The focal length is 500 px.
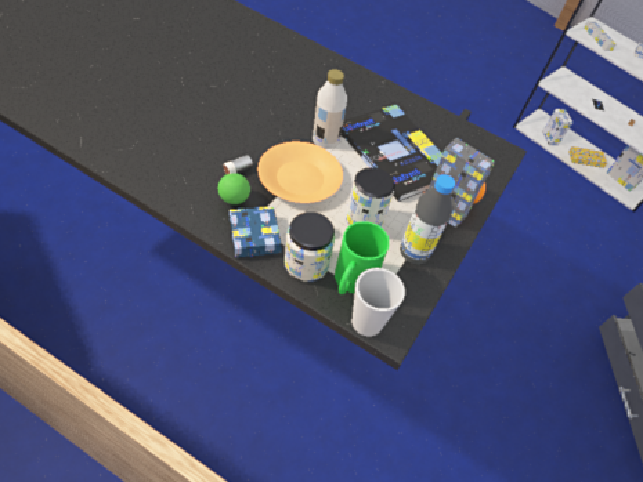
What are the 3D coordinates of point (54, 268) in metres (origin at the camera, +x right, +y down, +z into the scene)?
(-0.957, 0.101, 1.897)

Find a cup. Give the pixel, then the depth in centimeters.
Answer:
(375, 294), 81.0 centimeters

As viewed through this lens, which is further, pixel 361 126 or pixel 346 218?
pixel 361 126

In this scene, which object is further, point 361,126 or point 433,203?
point 361,126

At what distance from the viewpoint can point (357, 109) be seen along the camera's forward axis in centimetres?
116.0

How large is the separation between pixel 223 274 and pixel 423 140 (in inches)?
43.58

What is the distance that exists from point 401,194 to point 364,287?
0.276 m

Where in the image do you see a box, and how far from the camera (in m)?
(255, 231), 0.881 m

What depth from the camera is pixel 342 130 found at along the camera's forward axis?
1.091m

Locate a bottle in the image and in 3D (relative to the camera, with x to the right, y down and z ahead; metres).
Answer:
(329, 112), at (0.018, -0.253, 0.990)

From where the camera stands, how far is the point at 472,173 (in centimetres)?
86.9

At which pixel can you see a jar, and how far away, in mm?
(309,246), 783 mm

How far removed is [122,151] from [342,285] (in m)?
0.522

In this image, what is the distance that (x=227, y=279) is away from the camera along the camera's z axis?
194.2 centimetres

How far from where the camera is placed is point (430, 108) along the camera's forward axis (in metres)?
1.198

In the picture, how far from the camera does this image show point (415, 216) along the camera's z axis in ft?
2.740

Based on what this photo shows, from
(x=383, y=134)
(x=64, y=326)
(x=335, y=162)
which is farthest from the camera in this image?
(x=64, y=326)

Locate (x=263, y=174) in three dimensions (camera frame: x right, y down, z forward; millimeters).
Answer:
(-110, -127, 976)

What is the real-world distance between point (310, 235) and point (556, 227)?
6.218 ft

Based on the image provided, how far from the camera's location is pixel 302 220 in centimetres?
81.1

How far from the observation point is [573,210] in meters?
2.383
